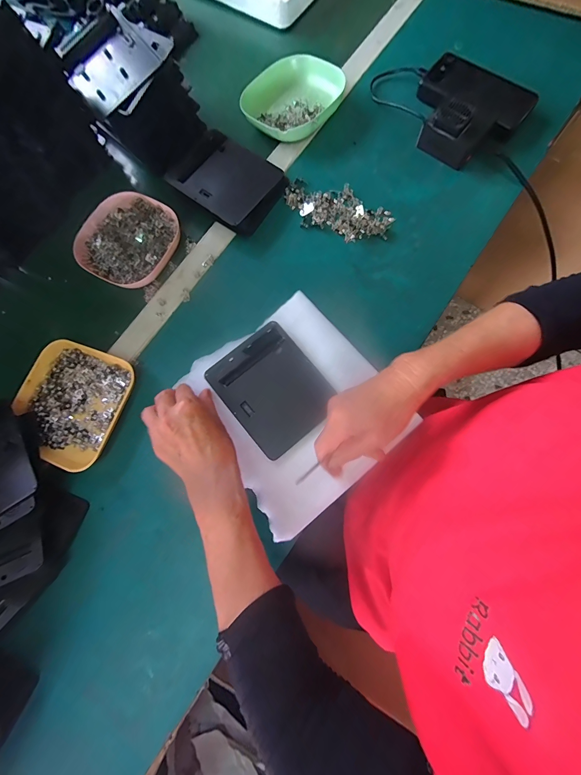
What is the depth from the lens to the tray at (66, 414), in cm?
40.7
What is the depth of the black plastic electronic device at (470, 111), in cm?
46.8
